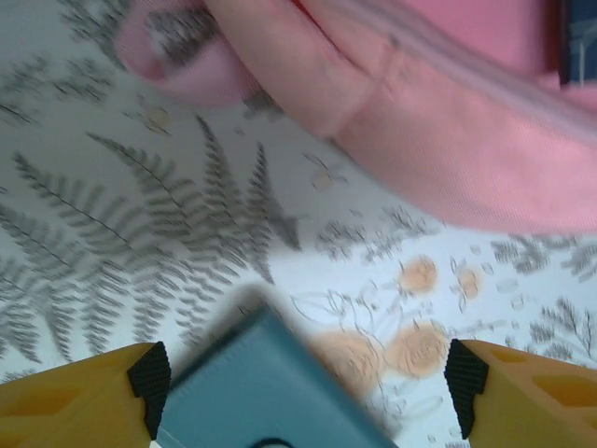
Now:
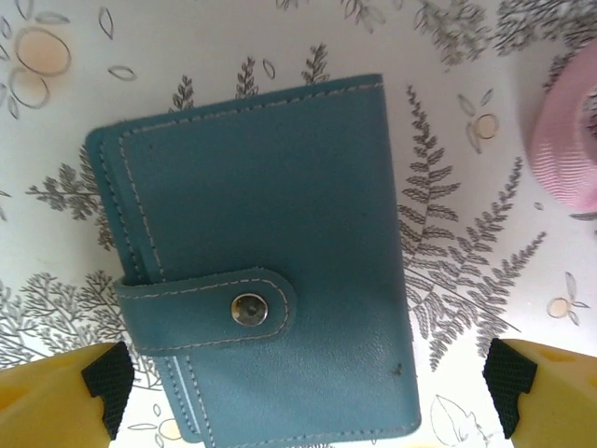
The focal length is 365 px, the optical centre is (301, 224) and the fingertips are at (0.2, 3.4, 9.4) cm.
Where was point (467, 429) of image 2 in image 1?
[324, 305]
